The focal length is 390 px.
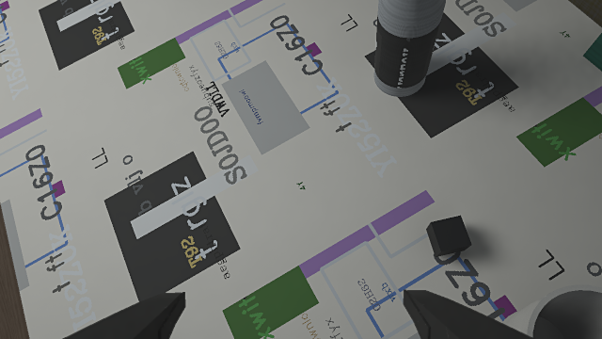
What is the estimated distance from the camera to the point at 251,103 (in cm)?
39.9

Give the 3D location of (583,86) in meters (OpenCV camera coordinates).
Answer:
(0.259, -0.076, 0.356)

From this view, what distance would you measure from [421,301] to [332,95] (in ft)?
0.932

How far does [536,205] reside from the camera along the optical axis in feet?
1.057

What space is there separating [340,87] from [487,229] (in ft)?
0.617

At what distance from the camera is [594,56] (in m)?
0.358

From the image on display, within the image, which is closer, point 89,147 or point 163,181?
point 163,181

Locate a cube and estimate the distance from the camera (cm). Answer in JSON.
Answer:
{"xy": [448, 235], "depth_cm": 30.0}

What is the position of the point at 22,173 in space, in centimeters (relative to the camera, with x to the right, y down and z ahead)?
(-29.0, 0.4, 40.4)

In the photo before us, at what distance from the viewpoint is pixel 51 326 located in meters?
0.339

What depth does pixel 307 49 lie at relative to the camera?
0.415 metres

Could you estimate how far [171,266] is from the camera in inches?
13.58

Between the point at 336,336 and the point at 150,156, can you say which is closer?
the point at 336,336

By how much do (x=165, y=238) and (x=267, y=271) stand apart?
0.333 ft

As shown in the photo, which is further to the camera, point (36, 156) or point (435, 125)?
point (36, 156)

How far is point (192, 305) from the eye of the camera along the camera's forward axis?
32.9 centimetres

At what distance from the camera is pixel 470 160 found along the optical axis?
344mm

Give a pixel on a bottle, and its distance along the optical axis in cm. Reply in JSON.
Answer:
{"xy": [405, 43], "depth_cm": 30.8}

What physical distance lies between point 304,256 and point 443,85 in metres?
0.211
